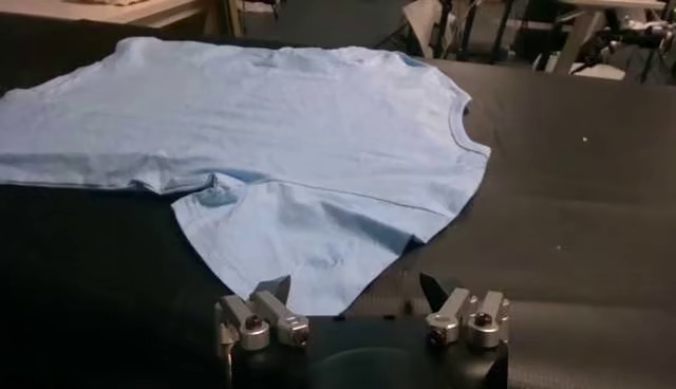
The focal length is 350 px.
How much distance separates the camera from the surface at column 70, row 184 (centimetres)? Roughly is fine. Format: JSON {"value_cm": 32}
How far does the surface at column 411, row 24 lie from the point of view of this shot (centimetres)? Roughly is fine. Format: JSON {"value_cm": 292}
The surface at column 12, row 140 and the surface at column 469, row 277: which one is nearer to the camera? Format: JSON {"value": "surface at column 469, row 277"}
